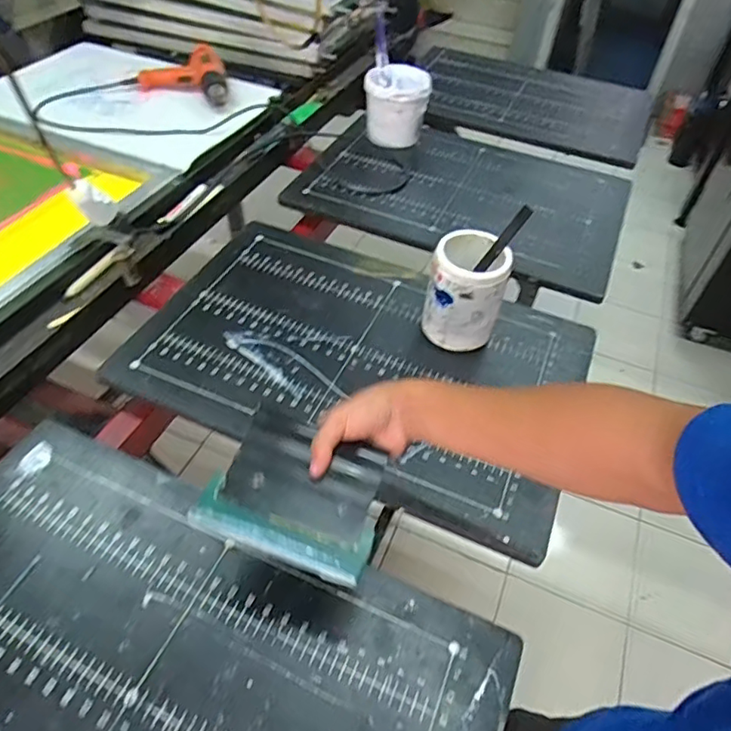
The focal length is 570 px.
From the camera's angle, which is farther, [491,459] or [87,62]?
[87,62]

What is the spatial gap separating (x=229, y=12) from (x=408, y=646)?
1.513 m

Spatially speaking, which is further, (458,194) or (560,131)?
(560,131)

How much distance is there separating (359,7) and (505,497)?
1534 millimetres

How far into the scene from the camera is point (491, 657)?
543 millimetres

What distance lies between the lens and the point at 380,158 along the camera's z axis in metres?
1.201

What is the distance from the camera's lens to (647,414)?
42.2 centimetres

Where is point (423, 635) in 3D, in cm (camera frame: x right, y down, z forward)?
(5.6, 26.3, 55.4)

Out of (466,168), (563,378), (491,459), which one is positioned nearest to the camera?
(491,459)

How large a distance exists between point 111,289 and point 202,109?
2.152ft

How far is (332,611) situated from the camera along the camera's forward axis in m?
0.561

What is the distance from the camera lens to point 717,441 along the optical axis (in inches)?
13.24

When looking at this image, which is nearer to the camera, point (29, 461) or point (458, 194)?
point (29, 461)

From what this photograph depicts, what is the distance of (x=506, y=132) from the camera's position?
53.35 inches

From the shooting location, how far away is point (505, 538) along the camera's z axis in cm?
62.6

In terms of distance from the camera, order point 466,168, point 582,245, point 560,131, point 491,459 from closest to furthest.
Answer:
point 491,459 < point 582,245 < point 466,168 < point 560,131

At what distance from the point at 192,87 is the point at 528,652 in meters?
1.577

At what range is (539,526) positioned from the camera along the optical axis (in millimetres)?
638

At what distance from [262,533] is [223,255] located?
23.17 inches

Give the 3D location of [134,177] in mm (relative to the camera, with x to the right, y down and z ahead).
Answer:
(-432, -351, 1059)

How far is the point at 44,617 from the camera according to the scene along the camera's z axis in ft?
1.799

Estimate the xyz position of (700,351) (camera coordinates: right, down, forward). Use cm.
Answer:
(129.1, -5.4, 219.0)

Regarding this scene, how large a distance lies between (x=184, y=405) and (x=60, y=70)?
111.9cm
